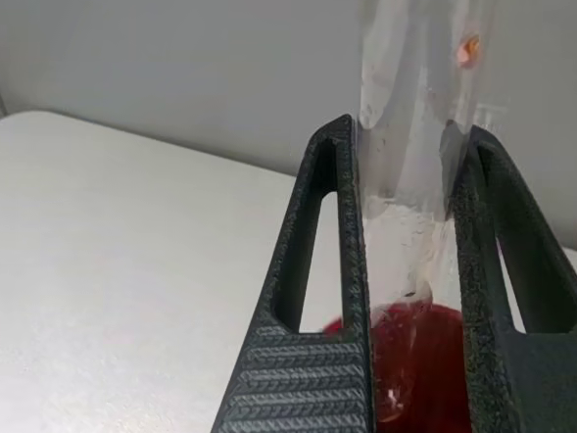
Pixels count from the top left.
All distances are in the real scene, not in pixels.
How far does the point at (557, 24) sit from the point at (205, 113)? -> Around 22.1 centimetres
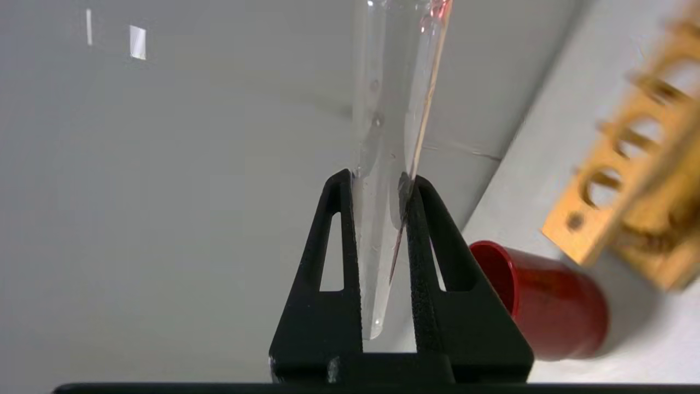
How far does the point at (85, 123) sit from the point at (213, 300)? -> Around 25.7 centimetres
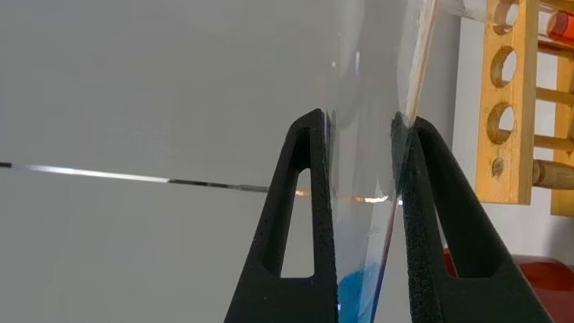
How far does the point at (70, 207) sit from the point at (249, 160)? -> Around 15.1 centimetres
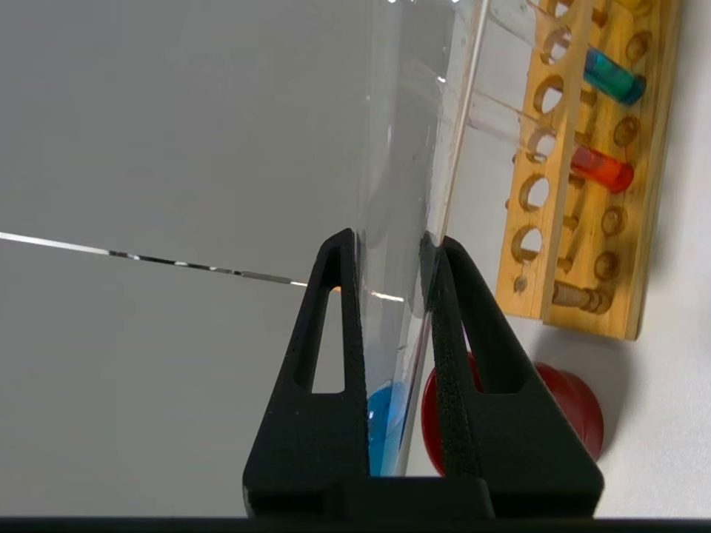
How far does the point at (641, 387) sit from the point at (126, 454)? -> Around 38.2 centimetres
